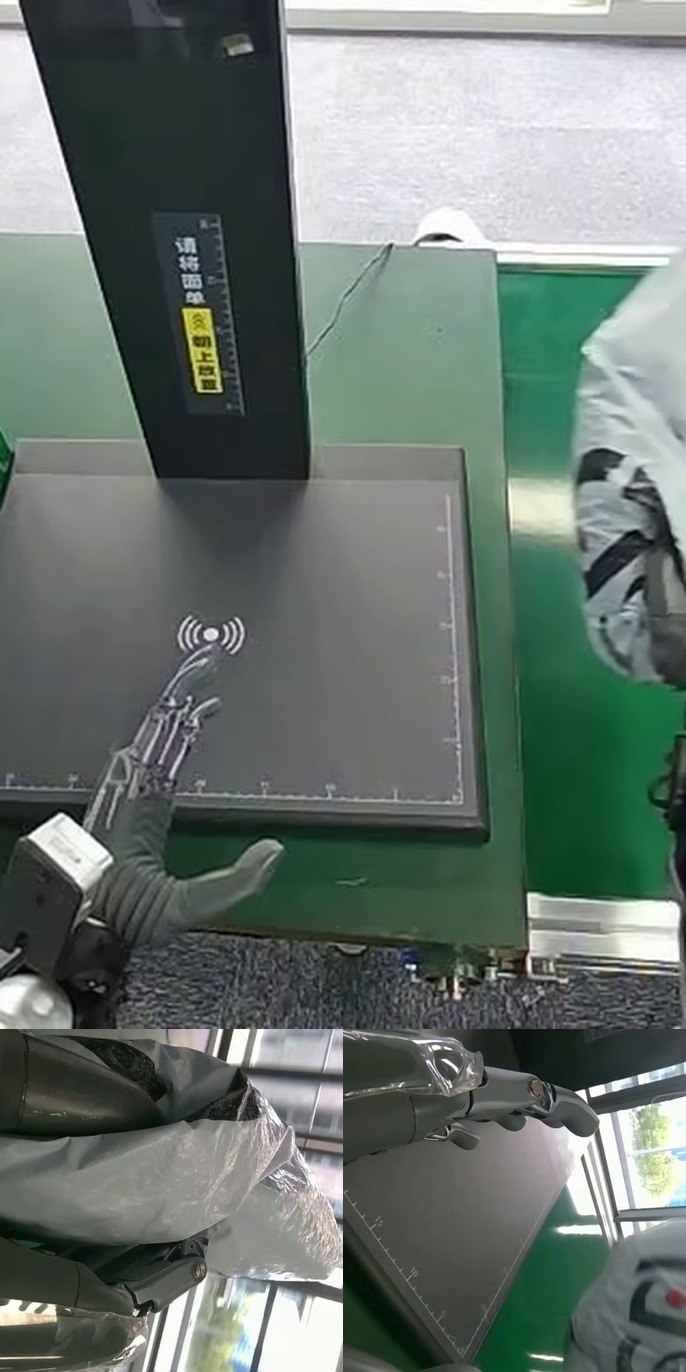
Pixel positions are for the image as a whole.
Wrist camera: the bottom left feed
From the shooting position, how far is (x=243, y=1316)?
2.609 m

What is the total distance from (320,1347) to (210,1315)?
2.966 feet

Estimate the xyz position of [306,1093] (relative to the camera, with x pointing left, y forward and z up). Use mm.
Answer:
(-1167, 2629, 920)

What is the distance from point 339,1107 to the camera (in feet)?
8.206

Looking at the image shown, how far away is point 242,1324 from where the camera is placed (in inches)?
102.60

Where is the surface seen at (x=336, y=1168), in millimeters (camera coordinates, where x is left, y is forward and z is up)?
(-1327, 2448, 262)

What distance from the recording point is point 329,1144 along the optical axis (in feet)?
8.176

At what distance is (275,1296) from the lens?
2.514 metres

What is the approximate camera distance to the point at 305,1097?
2.629m

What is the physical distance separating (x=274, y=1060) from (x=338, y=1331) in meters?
2.339

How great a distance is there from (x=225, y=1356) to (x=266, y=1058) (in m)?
2.691

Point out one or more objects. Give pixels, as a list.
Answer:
- package (174, 1179)

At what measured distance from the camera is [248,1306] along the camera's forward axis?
8.540 feet

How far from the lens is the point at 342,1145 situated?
2451 millimetres

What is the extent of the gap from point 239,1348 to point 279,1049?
8.755 ft
